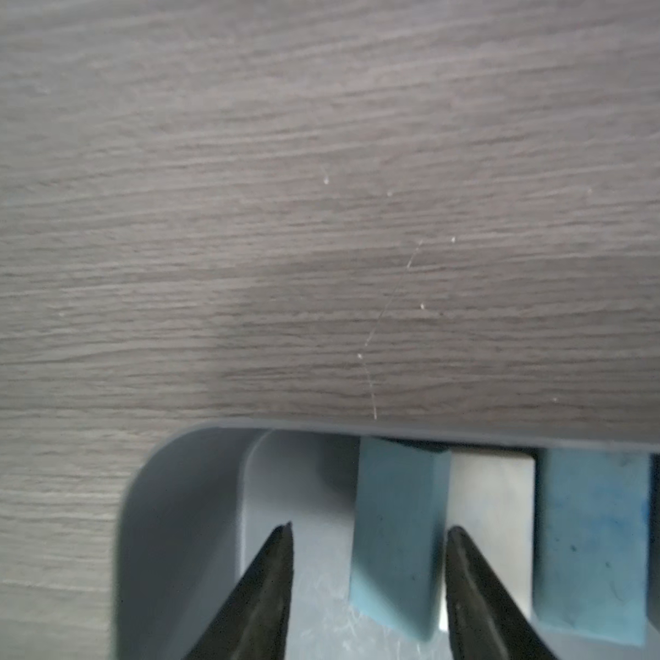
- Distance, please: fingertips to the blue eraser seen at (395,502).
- 11 millimetres in a straight line.
